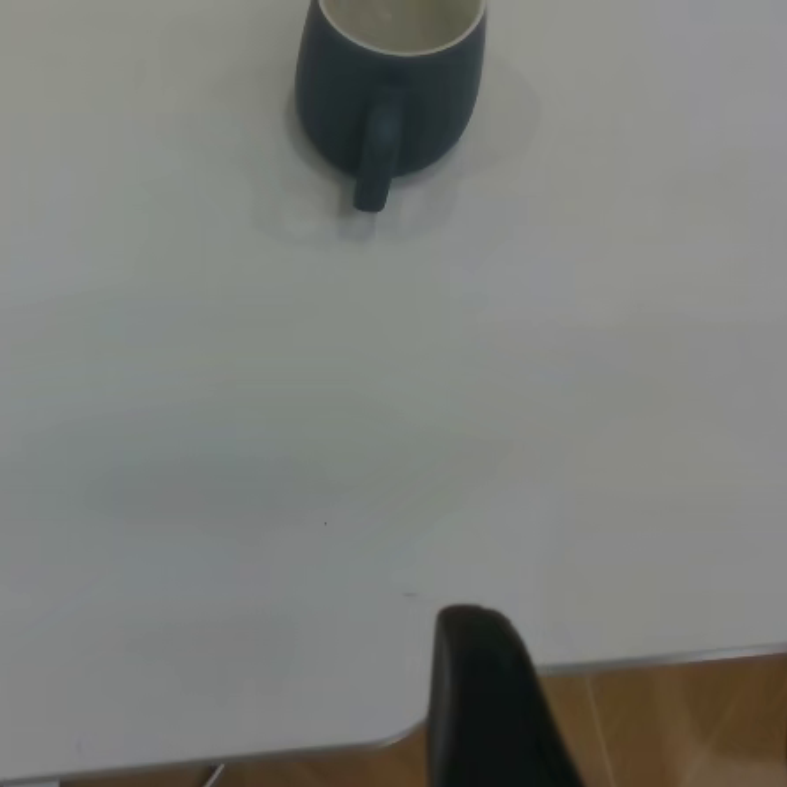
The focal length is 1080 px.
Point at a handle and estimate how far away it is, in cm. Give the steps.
Location: (387, 115)
Edge pixels: (370, 210), (390, 92)
Size in the image = √((390 − 370)² + (210 − 92)²) = 120 px
True size ≈ 6.0 cm
Depth = focal length × true size ÷ size in the image = 1080 × 6.0 ÷ 120 = 54.0 cm
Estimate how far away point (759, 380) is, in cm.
51.9
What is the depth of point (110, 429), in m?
0.50
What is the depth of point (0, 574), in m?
0.47
